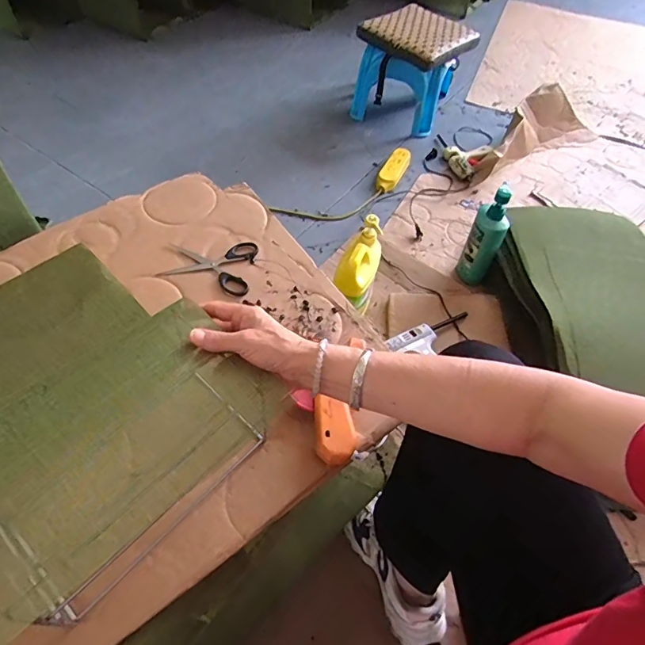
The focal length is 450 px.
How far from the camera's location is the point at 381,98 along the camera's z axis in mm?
1418

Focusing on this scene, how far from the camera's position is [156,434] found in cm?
39.1

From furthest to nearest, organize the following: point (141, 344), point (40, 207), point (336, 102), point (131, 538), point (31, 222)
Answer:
point (336, 102), point (40, 207), point (31, 222), point (141, 344), point (131, 538)

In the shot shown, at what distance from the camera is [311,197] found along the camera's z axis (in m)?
1.324

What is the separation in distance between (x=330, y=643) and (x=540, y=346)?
0.663m

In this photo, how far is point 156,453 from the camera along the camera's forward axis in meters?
0.386

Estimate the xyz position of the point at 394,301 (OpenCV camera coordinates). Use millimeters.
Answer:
(168, -49, 1056)

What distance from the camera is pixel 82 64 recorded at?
174.7 centimetres

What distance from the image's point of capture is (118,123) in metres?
1.487

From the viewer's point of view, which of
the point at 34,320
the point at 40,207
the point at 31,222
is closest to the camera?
the point at 34,320

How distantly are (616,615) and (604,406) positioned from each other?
0.467 ft

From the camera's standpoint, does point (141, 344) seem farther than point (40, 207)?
No

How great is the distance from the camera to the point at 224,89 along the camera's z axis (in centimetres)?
154.4

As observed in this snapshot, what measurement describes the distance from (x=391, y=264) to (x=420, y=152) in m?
0.502

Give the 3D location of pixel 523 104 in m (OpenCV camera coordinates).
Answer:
(0.629, -0.681, 1.410)

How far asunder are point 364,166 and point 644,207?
0.843 meters

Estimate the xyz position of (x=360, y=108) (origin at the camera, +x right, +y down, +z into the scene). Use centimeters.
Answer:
(12.5, -70.7, 149.1)

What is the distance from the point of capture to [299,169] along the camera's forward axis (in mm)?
1370

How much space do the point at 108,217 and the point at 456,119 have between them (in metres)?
1.270

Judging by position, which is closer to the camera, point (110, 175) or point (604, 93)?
point (110, 175)

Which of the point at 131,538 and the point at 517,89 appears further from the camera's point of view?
the point at 517,89

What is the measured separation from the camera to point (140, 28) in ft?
5.936

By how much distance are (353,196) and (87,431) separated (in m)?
1.097
